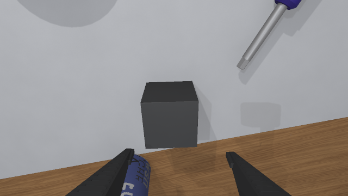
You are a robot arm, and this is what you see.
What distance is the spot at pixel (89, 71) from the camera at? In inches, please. 7.7 in
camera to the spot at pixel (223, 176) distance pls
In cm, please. 26.6 cm
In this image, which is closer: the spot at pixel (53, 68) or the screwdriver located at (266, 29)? The screwdriver located at (266, 29)
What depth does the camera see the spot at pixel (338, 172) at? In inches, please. 10.6 in
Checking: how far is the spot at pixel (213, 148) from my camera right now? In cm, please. 24.4 cm
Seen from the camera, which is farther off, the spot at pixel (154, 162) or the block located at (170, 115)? The spot at pixel (154, 162)
